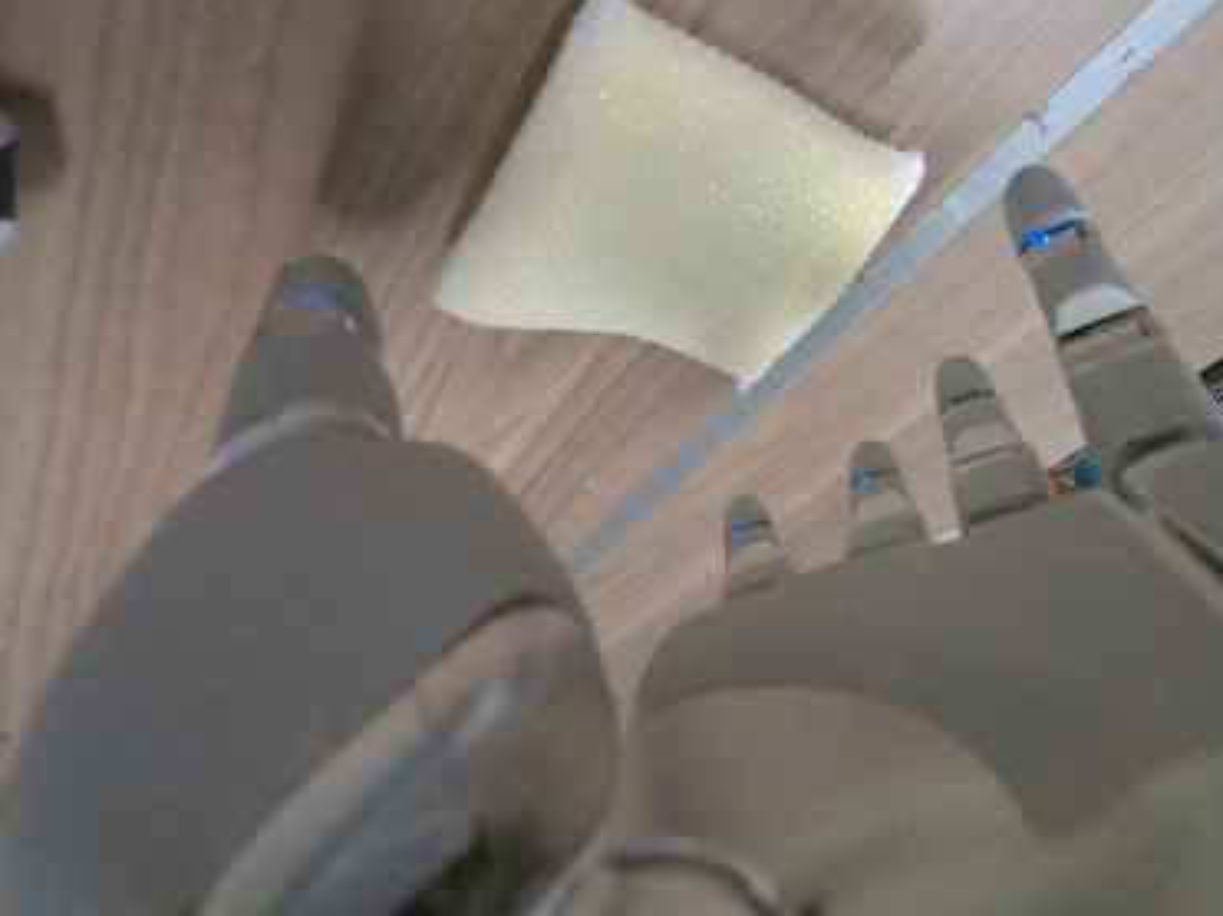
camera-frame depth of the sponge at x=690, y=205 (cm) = 16.1
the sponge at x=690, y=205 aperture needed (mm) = 66
